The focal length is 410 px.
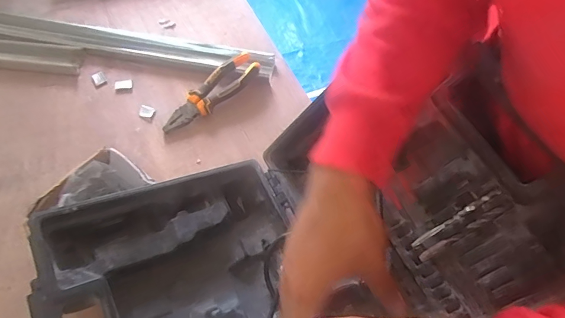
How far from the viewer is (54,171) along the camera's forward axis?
2.118 feet

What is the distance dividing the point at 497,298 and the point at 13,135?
725 mm

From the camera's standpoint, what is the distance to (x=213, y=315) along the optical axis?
18.71 inches

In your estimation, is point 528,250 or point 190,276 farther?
point 190,276

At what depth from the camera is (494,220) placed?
17.01 inches

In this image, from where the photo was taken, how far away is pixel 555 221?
40.7cm

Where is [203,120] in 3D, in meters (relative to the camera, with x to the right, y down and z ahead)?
(-0.135, -0.065, 0.696)

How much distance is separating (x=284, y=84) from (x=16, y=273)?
0.508m

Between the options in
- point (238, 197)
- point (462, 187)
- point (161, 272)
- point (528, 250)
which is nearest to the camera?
point (528, 250)

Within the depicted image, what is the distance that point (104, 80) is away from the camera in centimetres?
73.1

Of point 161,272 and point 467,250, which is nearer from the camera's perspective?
point 467,250

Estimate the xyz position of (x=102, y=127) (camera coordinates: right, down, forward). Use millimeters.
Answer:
(-302, -52, 691)

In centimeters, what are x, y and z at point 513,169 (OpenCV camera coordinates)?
(24.1, 1.1, 42.0)

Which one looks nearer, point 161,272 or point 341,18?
point 161,272

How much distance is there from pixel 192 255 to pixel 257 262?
0.288 feet

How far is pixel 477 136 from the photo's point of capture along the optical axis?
412 mm

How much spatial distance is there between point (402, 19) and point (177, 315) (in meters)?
0.410

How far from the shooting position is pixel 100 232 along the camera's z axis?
1.655ft

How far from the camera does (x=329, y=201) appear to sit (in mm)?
297

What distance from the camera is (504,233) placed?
42.6 cm

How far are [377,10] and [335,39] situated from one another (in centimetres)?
155.6

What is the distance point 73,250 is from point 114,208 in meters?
0.070

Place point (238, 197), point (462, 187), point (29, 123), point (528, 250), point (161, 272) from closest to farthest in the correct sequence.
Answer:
point (528, 250) → point (462, 187) → point (161, 272) → point (238, 197) → point (29, 123)
